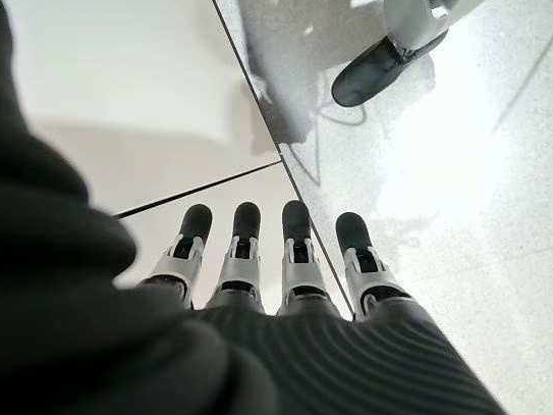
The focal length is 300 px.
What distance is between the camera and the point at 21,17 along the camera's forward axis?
0.165m

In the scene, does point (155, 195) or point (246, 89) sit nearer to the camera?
point (155, 195)

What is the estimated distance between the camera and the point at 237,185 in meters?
0.340

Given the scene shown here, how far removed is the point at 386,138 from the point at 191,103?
0.367 meters

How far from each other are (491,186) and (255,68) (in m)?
0.452

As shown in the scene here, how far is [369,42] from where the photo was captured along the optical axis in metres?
0.529

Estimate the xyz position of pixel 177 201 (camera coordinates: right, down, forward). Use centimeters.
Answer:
(-7.8, -0.5, 23.3)

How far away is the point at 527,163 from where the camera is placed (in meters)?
0.494

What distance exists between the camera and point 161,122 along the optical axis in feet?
0.828

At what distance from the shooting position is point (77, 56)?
194 millimetres

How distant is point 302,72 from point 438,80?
8.68 inches

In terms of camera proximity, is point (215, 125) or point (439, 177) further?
point (439, 177)

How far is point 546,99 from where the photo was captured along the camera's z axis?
0.470 m

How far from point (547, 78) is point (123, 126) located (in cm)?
56.8

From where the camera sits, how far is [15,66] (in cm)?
15.1

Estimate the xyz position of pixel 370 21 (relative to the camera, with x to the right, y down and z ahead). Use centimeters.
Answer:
(15.1, -30.3, 52.1)

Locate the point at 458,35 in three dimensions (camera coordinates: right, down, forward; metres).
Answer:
(0.270, -0.256, 0.485)

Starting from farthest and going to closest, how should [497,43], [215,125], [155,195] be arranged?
[497,43] > [215,125] > [155,195]

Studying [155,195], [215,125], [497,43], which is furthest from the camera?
[497,43]

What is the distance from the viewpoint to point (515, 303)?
1.764 feet

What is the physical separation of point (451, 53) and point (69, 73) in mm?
524

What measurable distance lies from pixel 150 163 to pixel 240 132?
206mm

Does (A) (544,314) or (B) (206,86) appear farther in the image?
(A) (544,314)
